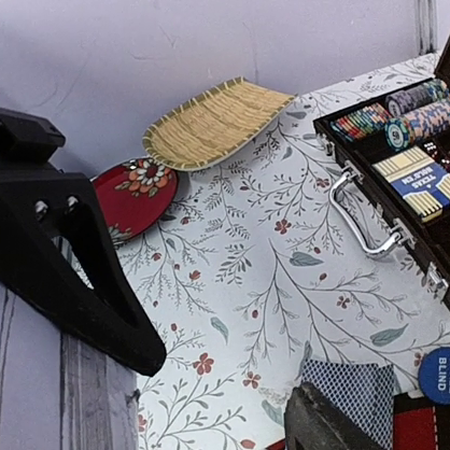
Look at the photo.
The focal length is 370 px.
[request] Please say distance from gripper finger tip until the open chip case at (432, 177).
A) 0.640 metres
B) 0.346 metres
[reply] B) 0.346 metres
